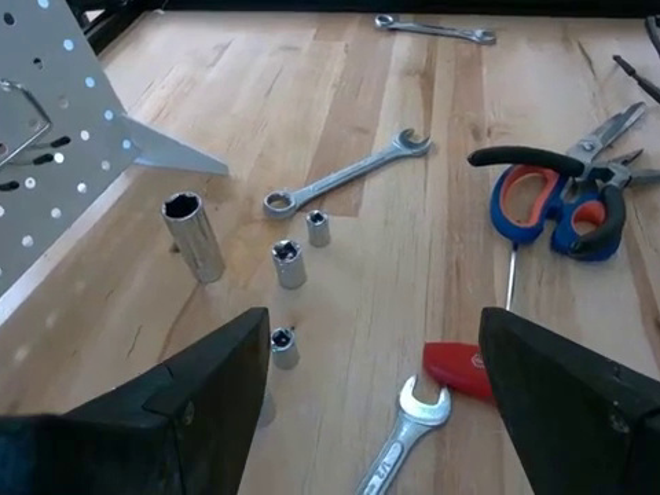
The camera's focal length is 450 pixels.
1. Identify whichever of point column 25, row 213 and point column 596, row 329 lies farther from the camera.
A: point column 25, row 213
B: point column 596, row 329
A: point column 25, row 213
2. What's the 3D distance point column 303, row 272 to point column 426, row 380?
A: 14.3 centimeters
B: 6.0 centimeters
C: 9.2 centimeters
C: 9.2 centimeters
3. Of point column 15, row 191 and point column 426, row 380, is the latter farther from the camera?
A: Yes
B: No
B: No
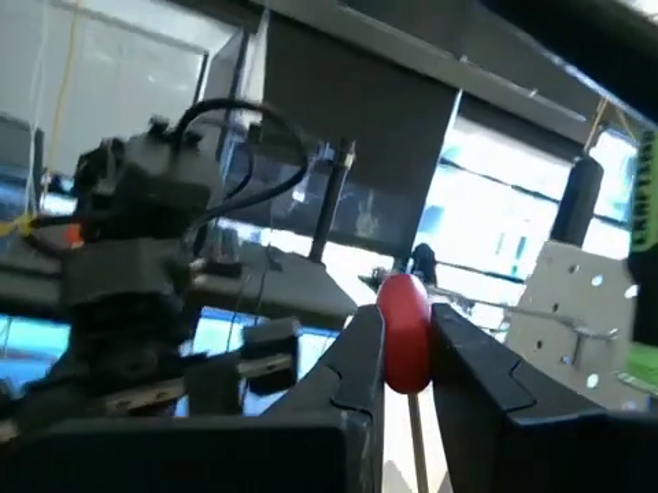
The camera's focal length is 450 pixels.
4. Identify whichever of point column 512, row 74 and point column 96, row 133 lies farther from the camera.
A: point column 96, row 133
B: point column 512, row 74
B: point column 512, row 74
5. What's the 3D distance point column 115, row 132 to point column 96, row 133?
A: 13.5 centimeters
B: 9.6 centimeters
C: 4.9 centimeters
D: 6.8 centimeters
B: 9.6 centimeters
6. Of point column 115, row 132 and point column 550, row 162, is the latter farther from the camera?
A: Yes
B: No
A: Yes
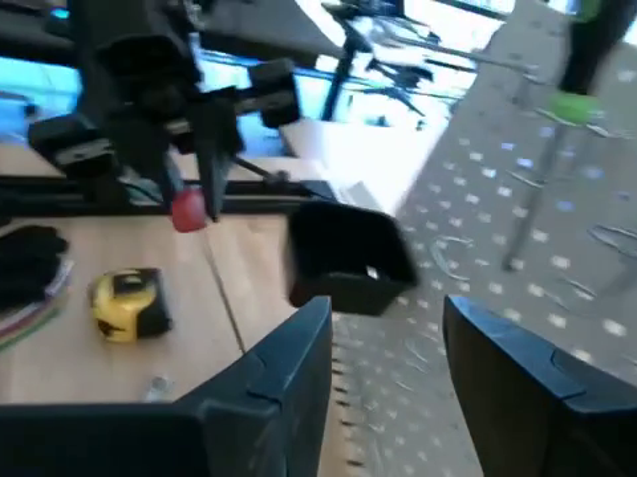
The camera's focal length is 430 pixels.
7. Identify whichever of point column 179, row 93 and point column 47, row 361 lies farther from the camera.
A: point column 179, row 93
B: point column 47, row 361
B: point column 47, row 361
8. What's the 3D distance point column 47, row 361 to point column 511, row 236?
A: 47.3 centimeters
B: 25.2 centimeters
A: 47.3 centimeters
9. Of point column 106, row 166 and point column 125, row 277, is the latter farther from the camera?
A: Yes
B: No
A: Yes
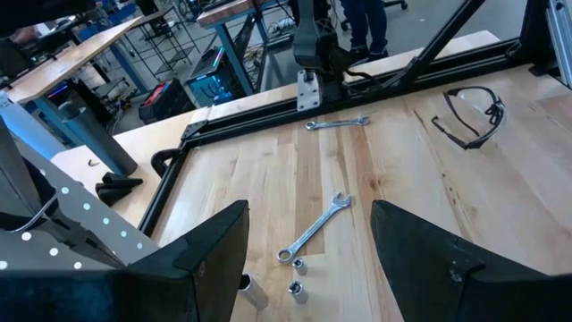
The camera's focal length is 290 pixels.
10. Identify whichever of point column 301, row 184 and point column 213, row 154 lies farther from the camera.
A: point column 213, row 154
B: point column 301, row 184
A: point column 213, row 154
11. What's the 3D distance point column 535, row 191 to point column 301, row 184?
A: 51.2 centimeters
B: 31.3 centimeters
B: 31.3 centimeters
12. Of point column 231, row 160 and point column 535, row 191, is the latter farther from the camera?
A: Yes
B: No
B: No
